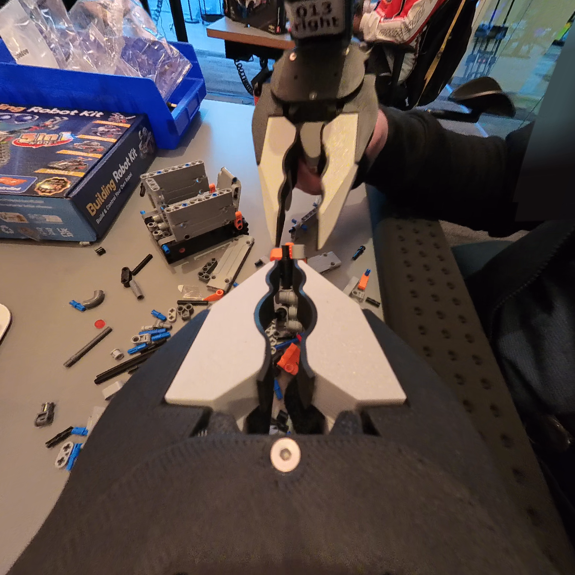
point (342, 294) or point (518, 389) in front ... point (342, 294)
point (395, 276) or point (73, 96) in front ... point (395, 276)
point (390, 82) or point (78, 366) in front ... point (78, 366)
3D distance between point (342, 294) and point (395, 276) (millimeters) ... 200
distance point (73, 96) to point (390, 82) (millimeters) ... 1790
point (397, 19) depth (millimeters) ... 1280
